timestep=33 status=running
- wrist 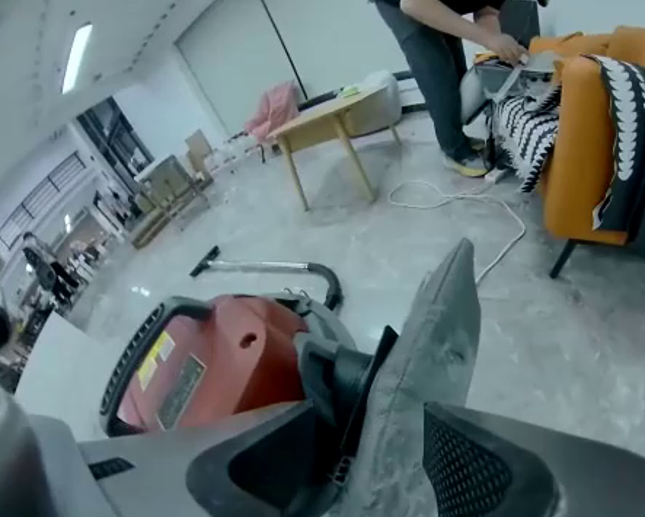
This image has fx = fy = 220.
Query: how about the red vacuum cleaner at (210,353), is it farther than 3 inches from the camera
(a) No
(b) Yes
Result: (b)
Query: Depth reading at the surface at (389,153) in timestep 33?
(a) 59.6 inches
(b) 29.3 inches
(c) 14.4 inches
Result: (a)
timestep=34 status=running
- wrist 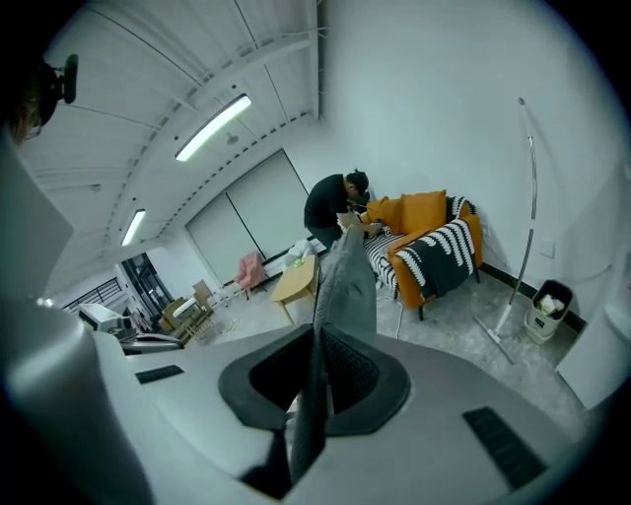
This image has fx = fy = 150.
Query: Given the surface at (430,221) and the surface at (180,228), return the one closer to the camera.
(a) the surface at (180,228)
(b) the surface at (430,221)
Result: (b)
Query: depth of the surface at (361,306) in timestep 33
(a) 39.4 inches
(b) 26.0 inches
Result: (b)
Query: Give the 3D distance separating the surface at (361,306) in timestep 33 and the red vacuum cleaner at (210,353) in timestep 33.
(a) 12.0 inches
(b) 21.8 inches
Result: (b)
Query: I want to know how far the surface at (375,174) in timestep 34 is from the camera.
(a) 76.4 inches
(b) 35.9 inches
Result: (a)
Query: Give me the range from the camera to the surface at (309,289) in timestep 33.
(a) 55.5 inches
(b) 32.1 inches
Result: (b)
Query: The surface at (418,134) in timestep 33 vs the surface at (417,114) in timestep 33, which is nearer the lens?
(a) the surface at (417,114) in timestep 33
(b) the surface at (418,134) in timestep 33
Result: (b)
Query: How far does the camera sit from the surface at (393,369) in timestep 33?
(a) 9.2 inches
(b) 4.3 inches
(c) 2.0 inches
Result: (b)
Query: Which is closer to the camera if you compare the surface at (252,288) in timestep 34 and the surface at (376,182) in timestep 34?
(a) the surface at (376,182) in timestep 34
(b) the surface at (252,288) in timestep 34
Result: (a)
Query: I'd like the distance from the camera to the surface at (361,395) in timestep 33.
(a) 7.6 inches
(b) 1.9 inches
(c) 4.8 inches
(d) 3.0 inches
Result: (c)
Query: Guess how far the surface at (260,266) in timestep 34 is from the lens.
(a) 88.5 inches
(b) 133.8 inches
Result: (b)
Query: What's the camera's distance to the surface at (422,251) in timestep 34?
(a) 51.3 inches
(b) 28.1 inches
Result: (b)
